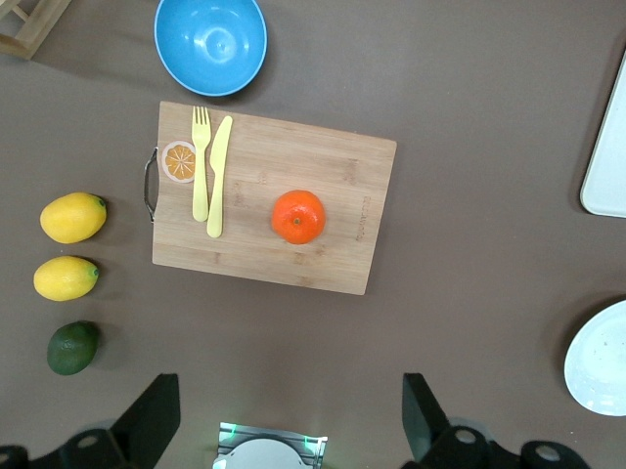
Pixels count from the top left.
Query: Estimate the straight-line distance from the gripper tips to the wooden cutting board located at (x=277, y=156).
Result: 41.1 cm
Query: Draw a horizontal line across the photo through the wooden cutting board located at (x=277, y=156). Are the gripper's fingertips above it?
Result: no
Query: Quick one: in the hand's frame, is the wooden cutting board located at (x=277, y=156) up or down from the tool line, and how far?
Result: 14.4 cm up
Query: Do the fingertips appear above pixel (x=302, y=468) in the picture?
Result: yes
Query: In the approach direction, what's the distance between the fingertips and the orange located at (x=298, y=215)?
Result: 34.0 cm
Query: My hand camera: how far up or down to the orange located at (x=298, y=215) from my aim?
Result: 6.3 cm up
